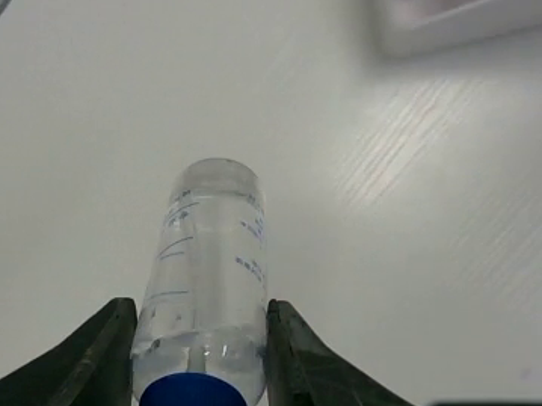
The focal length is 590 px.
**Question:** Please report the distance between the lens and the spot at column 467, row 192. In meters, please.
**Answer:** That's 0.384 meters.

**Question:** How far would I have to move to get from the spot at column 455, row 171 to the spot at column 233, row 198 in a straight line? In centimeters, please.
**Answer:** approx 24.9 centimeters

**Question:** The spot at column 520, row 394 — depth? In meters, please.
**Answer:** That's 0.379 meters.

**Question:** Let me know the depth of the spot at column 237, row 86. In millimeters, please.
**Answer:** 397 millimeters or so.

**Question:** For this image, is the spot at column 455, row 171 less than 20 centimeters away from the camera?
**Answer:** no

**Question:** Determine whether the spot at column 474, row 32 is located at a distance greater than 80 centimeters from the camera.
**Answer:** no

